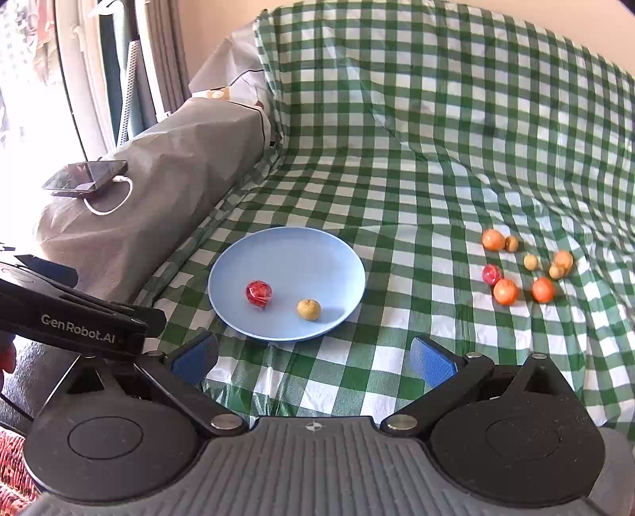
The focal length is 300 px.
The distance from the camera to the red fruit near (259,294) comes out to 343 mm.
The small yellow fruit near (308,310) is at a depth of 330 mm.
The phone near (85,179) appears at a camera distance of 301 mm.
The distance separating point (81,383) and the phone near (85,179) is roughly 374 mm.
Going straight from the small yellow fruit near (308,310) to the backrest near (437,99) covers 563 mm.
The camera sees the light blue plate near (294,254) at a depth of 423 mm.
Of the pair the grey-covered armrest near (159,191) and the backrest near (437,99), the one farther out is the backrest.
